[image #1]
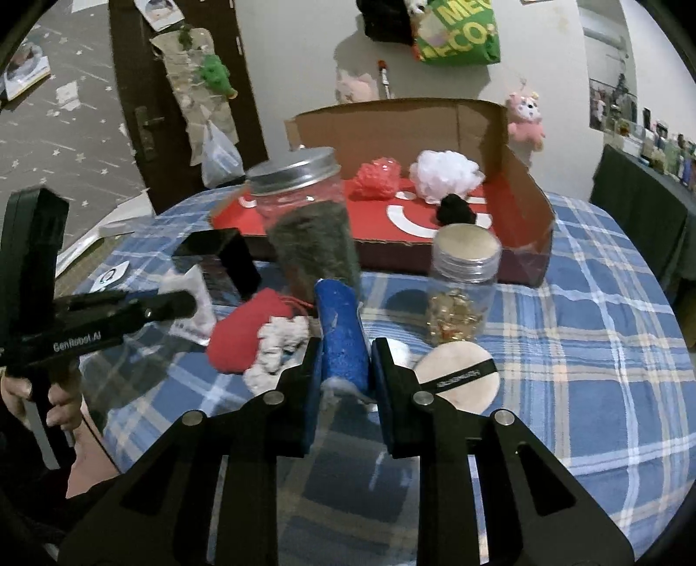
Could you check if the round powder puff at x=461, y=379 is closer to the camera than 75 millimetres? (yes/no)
no

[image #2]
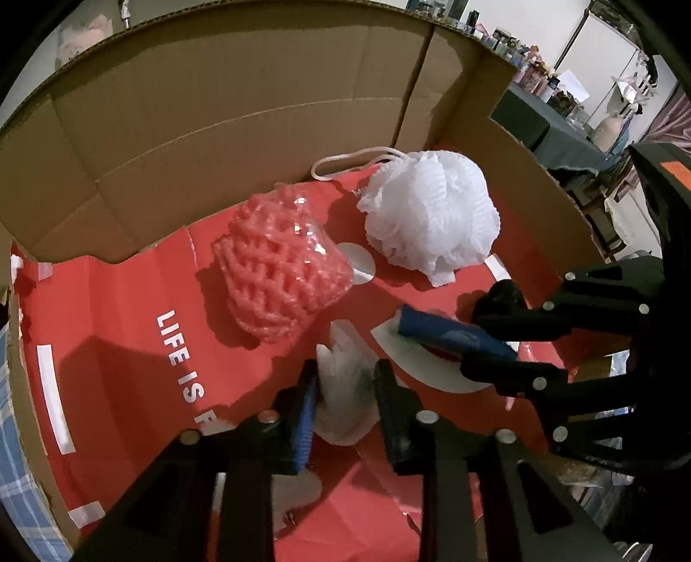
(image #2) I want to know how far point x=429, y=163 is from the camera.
approximately 125 millimetres

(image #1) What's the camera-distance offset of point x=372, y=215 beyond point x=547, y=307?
approximately 158 millimetres

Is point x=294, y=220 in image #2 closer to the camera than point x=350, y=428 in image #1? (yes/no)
yes

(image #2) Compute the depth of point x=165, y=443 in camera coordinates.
approximately 101 millimetres

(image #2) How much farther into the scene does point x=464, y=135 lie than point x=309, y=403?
approximately 99 millimetres

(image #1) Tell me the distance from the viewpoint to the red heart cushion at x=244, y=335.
approximately 178 millimetres

